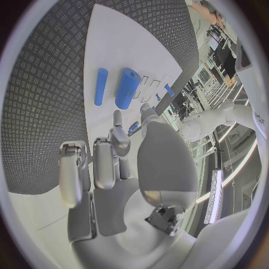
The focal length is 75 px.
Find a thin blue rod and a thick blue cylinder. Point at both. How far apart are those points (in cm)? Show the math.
Thin blue rod: pixel (101, 86), depth ≈ 9.6 cm
Thick blue cylinder: pixel (127, 87), depth ≈ 12.2 cm
Gap in the image plane ≈ 3.8 cm
Depth gap = 12.2 - 9.6 = 2.6 cm
Distance = √(gap in the image plane² + depth gap²) = √(3.8² + 2.6²) = 4.6 cm
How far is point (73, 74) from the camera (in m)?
0.071
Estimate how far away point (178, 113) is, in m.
1.715
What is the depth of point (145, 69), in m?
0.145
